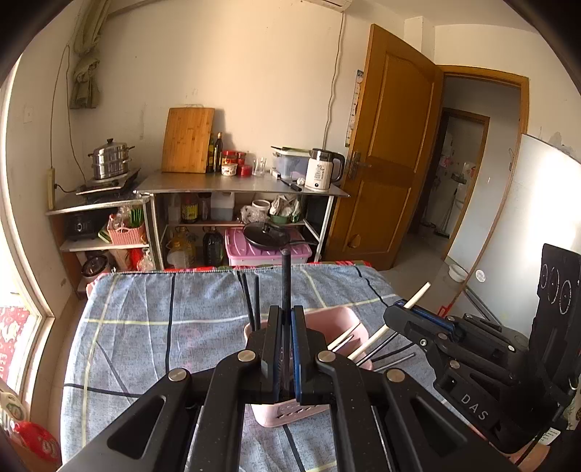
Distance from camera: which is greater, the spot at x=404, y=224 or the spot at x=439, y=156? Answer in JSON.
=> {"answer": "spot at x=439, y=156"}
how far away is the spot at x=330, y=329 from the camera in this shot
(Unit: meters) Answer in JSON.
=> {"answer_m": 0.30}
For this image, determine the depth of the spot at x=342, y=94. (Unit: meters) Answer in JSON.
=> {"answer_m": 1.33}
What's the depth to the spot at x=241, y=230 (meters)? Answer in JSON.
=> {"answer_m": 1.48}
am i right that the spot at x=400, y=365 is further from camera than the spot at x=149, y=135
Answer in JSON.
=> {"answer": false}
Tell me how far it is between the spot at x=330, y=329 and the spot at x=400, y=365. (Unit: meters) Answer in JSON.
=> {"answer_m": 0.21}
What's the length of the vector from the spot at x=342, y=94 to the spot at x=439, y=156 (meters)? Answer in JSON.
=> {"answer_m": 2.17}
